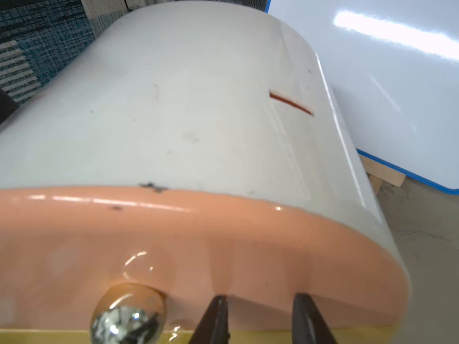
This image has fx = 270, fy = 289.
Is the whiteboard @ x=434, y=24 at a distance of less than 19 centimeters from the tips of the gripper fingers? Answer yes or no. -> No.
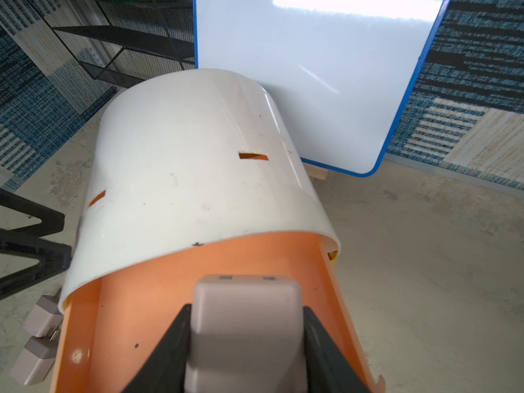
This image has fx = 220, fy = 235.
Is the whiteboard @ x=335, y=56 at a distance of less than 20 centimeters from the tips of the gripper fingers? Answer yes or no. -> No.
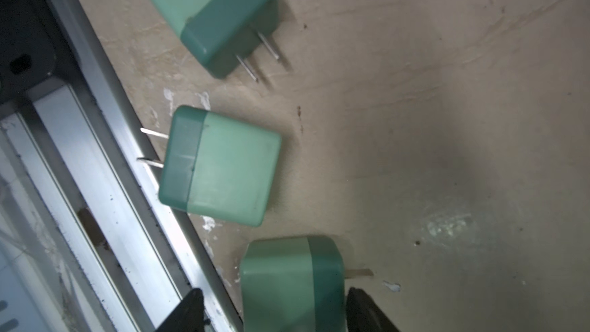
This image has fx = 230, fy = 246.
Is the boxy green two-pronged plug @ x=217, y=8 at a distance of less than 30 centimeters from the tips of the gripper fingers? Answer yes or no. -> Yes.
